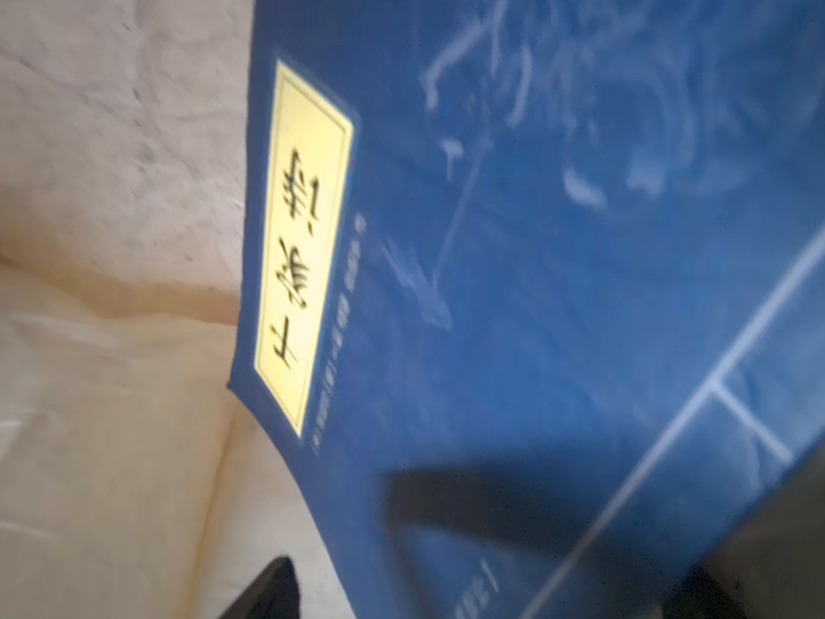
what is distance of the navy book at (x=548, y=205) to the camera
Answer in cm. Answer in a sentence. The distance between the camera and the navy book at (x=548, y=205) comes out to 6.7 centimeters.
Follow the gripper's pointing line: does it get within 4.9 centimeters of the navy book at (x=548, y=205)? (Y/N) N.
